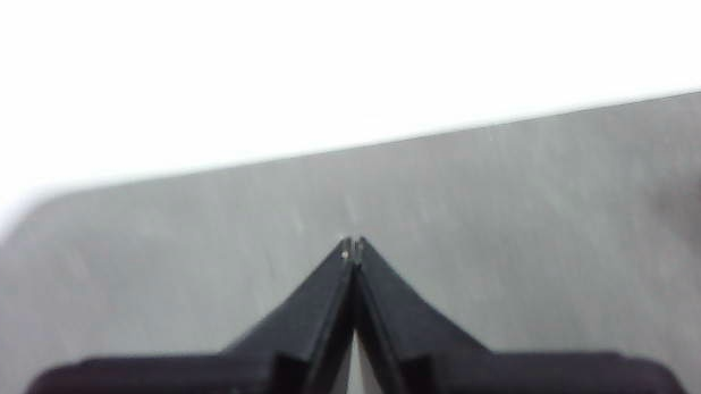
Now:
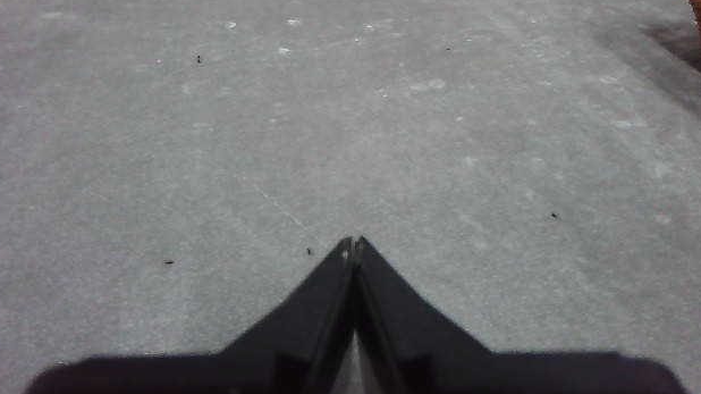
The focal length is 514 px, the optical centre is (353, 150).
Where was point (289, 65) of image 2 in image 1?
hidden
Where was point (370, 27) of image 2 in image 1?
[426, 219]
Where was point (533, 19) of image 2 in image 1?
[585, 194]
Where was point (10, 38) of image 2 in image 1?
[115, 264]
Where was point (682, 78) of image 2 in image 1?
out of view
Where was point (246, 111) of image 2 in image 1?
hidden
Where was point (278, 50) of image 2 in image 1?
hidden
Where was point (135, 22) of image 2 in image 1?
[218, 234]
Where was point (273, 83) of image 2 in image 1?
hidden
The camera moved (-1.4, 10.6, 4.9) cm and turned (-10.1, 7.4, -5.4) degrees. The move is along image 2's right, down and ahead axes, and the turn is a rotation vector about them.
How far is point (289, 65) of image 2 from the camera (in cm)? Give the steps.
Match in image 1: hidden, so can't triangulate
Depth by eye ≈ 46.0 cm
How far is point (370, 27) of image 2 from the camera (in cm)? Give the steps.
Match in image 1: (426, 219)
Lens distortion: small
Corrected for the turn = (426, 219) rotated by (10.1, -7.4, 5.4) degrees = (356, 131)
Parallax in y = 131 - 27 = 104 px
Pixels from centre = 131 - 150 = -19 px
Depth = (focal length × move down - pixels from centre × move ahead) / parallax = (514 × 10.6 - (-19) × 4.9) / 104 = (5448.4 - (-93.1)) / 104 = 5541.5 / 104 = 53.3 cm
